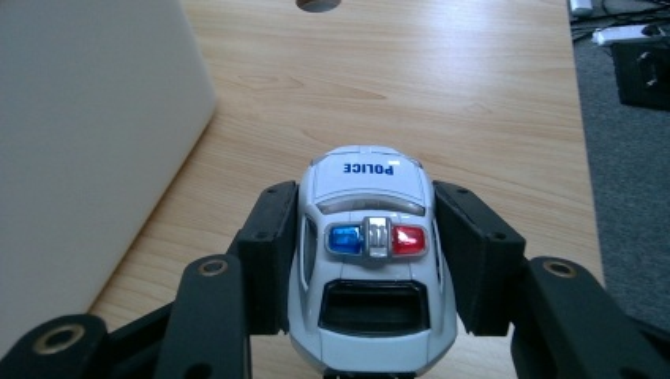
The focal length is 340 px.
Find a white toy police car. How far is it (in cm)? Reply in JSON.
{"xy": [373, 305], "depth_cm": 8.1}
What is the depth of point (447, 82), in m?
0.292
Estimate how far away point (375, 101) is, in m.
0.284
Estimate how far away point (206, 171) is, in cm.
25.4
